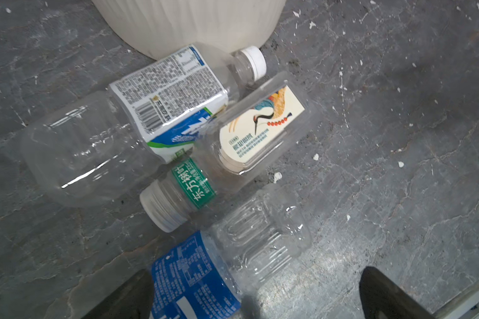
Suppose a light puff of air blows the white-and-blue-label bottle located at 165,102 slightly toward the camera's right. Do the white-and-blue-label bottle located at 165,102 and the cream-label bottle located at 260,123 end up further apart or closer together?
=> closer together
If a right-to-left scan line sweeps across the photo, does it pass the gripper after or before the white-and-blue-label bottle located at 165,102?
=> before
